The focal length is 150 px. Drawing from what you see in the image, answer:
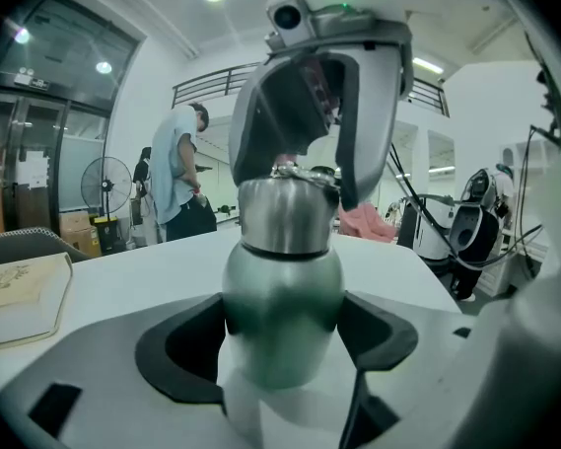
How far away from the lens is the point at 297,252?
6.8cm

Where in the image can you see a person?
[176,175]

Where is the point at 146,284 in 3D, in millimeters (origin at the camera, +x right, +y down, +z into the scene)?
(-182, 83, 155)

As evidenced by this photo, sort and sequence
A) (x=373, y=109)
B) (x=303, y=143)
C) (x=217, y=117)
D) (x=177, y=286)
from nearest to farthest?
1. (x=373, y=109)
2. (x=303, y=143)
3. (x=177, y=286)
4. (x=217, y=117)

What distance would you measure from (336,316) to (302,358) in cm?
3.4

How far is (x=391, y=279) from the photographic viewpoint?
21.0 centimetres

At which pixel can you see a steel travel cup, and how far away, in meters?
(282, 298), 0.067 meters

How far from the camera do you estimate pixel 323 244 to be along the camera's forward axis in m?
0.075

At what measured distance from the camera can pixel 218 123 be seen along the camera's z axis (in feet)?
8.514

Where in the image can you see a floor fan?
(104, 185)

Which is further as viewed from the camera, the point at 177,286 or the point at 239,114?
the point at 177,286

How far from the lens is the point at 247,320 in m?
0.072

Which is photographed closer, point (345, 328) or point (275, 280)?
point (275, 280)

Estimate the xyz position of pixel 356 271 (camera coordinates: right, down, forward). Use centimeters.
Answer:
(13.5, 8.5, 24.4)

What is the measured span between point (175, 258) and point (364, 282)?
33.8 cm

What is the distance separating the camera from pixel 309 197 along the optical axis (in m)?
0.064

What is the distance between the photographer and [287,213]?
2.55 inches

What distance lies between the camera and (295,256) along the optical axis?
69 mm

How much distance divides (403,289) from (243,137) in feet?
0.903
